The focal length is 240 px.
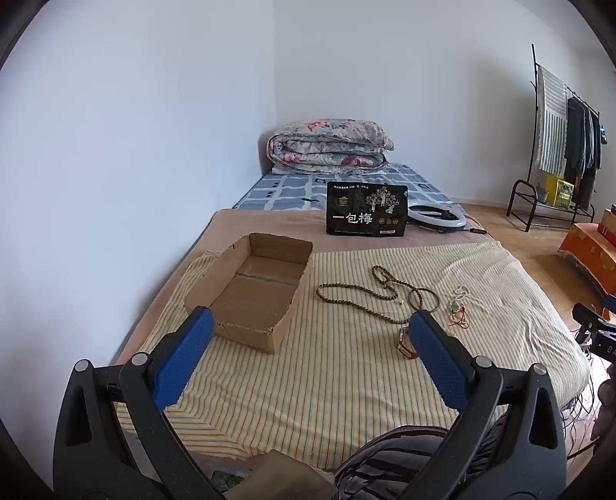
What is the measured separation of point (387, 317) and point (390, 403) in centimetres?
16.6

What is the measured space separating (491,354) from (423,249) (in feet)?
1.13

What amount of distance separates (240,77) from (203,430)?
1.19 m

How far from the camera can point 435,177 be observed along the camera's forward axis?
5.754 ft

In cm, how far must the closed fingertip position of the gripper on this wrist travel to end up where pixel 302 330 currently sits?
27.6

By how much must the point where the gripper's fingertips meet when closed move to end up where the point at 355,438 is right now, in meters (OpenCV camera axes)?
(0.058, 0.209, 0.087)

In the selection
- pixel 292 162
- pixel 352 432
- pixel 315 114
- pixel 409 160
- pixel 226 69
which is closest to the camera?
pixel 352 432

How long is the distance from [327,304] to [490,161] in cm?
216.8

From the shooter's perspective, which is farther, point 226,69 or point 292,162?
point 292,162

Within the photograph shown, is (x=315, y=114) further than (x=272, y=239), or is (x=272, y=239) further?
(x=315, y=114)

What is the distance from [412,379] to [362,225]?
0.45 meters

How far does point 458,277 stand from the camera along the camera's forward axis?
0.48 metres

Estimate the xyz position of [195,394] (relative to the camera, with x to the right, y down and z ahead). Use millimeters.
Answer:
(-164, 220, 263)

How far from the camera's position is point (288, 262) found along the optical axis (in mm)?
547

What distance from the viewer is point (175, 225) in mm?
550

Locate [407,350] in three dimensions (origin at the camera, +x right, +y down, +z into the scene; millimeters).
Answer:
(157, 172, 328)

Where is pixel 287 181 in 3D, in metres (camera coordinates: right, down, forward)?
(-0.114, -0.328, 1.230)

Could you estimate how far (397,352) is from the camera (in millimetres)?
332

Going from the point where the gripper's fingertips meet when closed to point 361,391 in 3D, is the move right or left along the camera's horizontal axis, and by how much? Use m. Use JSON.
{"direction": "right", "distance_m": 0.073}

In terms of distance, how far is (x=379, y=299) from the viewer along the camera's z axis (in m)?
0.44

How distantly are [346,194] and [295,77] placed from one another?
1367mm

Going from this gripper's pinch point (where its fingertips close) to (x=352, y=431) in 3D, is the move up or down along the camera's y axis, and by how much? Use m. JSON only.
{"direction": "down", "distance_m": 0.204}

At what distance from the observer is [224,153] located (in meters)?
0.82

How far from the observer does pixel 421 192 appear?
1.08 meters

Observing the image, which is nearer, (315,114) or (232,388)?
(232,388)

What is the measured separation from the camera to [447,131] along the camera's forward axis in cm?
154.5

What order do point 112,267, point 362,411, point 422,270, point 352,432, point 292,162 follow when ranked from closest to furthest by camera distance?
1. point 352,432
2. point 362,411
3. point 112,267
4. point 422,270
5. point 292,162
